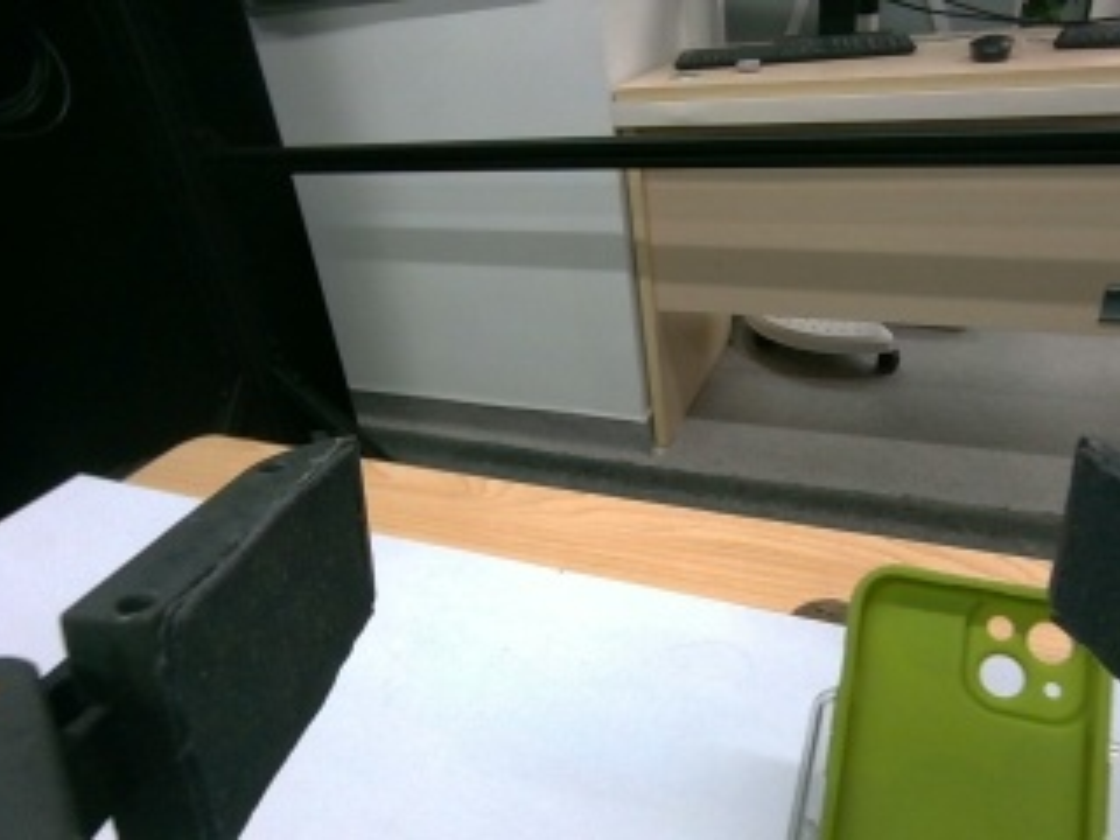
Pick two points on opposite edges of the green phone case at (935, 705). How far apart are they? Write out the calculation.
Physical size ≈ 7.6 cm
Endpoints: (838, 702), (1108, 711)
Apparent size = √((1108 − 838)² + (711 − 702)²) = 270 px
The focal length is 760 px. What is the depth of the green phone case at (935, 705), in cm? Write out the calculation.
Distance = focal length × physical size ÷ apparent size = 760 × 7.6 ÷ 270 = 21.4 cm
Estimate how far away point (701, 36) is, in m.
1.743
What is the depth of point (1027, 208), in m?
1.192
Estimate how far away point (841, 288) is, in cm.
137.3
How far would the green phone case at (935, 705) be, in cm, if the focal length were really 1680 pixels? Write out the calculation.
Distance = focal length × physical size ÷ apparent size = 1680 × 7.6 ÷ 270 = 47.3 cm
